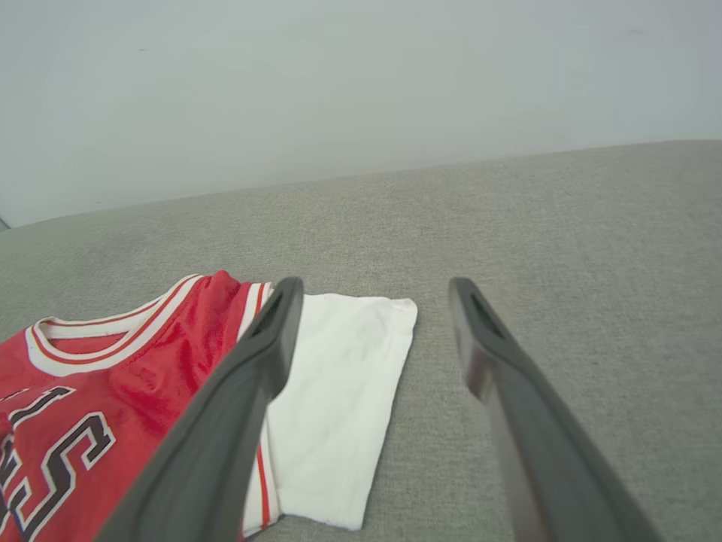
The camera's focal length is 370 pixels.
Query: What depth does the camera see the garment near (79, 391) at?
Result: 216 millimetres.
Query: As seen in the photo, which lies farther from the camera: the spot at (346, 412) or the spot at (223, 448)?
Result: The spot at (346, 412).
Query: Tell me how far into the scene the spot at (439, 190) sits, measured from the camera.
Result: 369 millimetres.
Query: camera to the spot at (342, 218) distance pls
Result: 360 millimetres.
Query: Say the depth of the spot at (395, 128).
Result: 546 millimetres.
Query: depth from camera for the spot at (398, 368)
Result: 224 millimetres.
